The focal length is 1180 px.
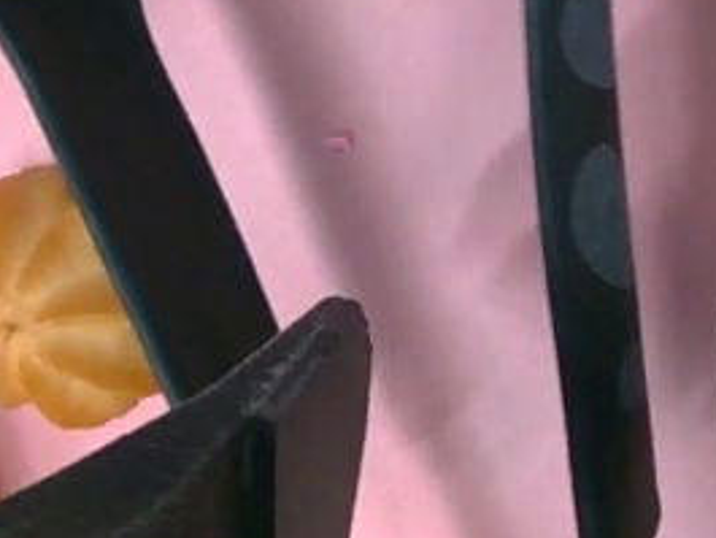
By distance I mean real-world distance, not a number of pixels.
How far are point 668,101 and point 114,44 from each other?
0.073m

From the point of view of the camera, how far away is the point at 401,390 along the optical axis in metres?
0.183

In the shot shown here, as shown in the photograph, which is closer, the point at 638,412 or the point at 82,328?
the point at 638,412

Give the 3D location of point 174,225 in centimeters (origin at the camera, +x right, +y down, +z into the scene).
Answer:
(-2.3, -0.6, 16.0)

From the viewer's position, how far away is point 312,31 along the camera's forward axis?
0.555 ft

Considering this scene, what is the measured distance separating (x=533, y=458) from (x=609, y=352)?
0.051m

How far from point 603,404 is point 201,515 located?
58mm

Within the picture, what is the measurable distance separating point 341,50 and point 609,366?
0.211 ft

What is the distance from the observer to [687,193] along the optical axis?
151 mm

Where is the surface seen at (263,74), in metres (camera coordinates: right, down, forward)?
(-0.013, -0.029, 0.176)

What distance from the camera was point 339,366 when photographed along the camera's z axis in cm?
13.4

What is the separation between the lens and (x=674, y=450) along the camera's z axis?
164 mm

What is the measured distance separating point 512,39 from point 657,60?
0.020 metres

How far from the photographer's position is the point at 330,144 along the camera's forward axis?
0.173 meters

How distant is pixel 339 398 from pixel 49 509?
50 mm

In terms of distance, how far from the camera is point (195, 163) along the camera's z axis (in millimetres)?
164

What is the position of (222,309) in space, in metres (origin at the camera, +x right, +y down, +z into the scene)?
(-0.017, 0.005, 0.163)

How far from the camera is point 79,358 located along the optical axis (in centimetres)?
19.6

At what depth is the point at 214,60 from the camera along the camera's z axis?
179 millimetres
